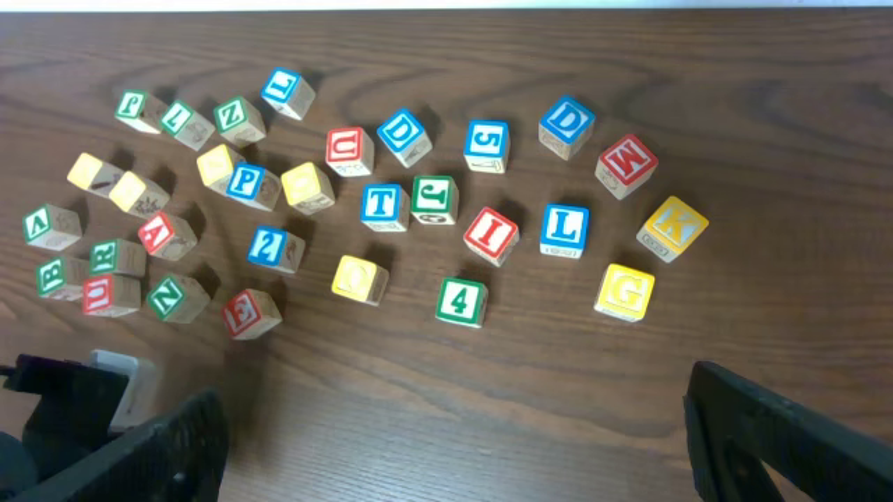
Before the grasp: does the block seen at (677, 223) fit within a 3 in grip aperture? Yes
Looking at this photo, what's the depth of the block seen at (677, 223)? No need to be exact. It's about 12 in away.
